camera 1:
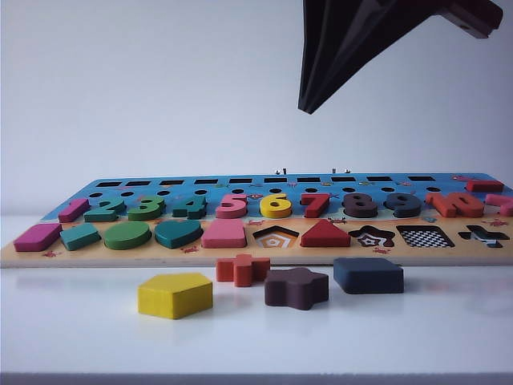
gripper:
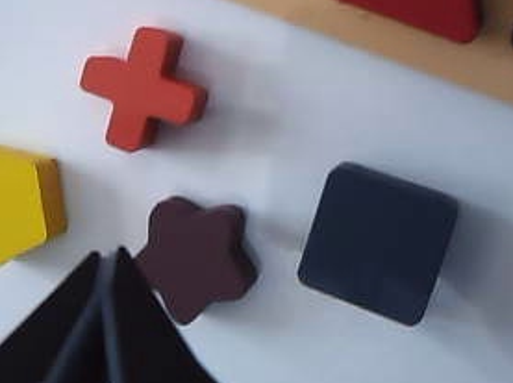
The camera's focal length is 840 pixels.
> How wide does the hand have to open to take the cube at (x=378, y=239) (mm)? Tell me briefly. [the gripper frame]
For the cube at (x=378, y=239), the width is 32 millimetres.
